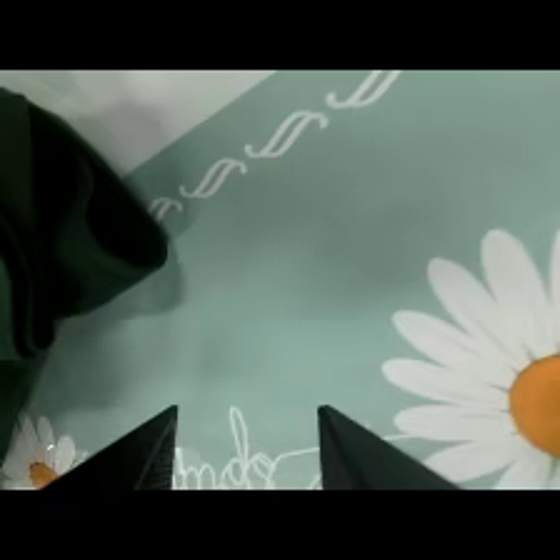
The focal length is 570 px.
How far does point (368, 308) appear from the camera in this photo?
21.1cm

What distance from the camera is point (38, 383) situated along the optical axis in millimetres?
344

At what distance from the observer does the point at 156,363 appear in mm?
281

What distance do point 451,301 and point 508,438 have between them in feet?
0.178

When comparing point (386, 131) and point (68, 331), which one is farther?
point (68, 331)

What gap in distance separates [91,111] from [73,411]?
0.175m

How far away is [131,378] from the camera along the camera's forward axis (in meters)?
0.296

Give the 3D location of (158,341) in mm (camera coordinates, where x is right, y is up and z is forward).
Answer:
(-40, -14, 274)

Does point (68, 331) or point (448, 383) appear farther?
point (68, 331)

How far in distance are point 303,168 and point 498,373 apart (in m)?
0.097

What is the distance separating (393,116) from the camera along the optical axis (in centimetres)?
18.1

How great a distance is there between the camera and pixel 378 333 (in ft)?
0.700

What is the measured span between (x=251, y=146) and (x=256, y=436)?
13.1 cm

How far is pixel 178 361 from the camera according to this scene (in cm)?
27.2

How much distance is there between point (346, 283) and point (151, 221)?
88 millimetres

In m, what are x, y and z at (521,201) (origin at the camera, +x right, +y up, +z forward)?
(0.083, 0.033, 0.172)

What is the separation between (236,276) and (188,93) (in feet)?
0.238

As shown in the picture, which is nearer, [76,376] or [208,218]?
[208,218]

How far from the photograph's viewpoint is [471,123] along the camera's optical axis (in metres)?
0.170

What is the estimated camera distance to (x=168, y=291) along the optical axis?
0.259 metres

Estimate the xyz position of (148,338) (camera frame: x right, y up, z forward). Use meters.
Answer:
(-0.046, -0.013, 0.278)
